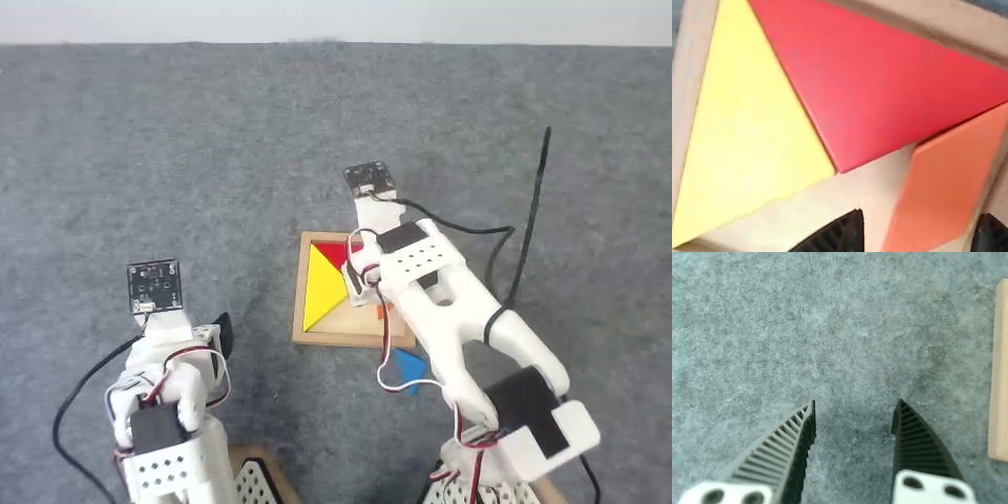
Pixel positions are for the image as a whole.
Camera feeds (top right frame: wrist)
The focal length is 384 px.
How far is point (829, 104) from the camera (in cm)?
12.2
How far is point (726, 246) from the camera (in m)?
0.146
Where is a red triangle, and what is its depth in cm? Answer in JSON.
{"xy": [871, 70], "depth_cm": 11.8}
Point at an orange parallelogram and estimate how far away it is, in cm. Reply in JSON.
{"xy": [943, 183], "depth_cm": 12.7}
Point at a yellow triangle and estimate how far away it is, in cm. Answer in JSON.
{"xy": [743, 129], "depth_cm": 12.6}
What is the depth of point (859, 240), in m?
0.117
